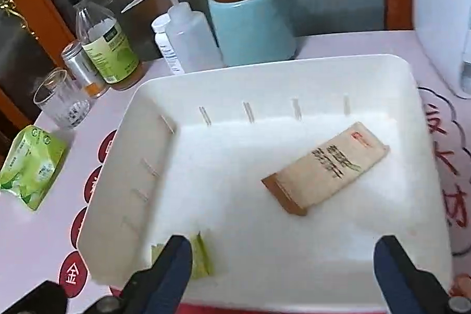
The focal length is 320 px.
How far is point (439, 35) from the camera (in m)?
0.34
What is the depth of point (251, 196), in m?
0.34
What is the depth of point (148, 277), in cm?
8.3
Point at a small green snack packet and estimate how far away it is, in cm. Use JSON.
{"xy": [202, 255], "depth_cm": 30.6}
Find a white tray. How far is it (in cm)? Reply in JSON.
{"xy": [109, 193], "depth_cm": 29.6}
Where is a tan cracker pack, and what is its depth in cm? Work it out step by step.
Location: (325, 167)
Endpoints: (277, 201), (375, 136)
Apparent size = sqrt((375 - 277)^2 + (201 - 136)^2) = 118 px
Real size: about 12.9 cm
Distance = focal length * real size / apparent size = 320 * 12.9 / 118 = 35.0 cm
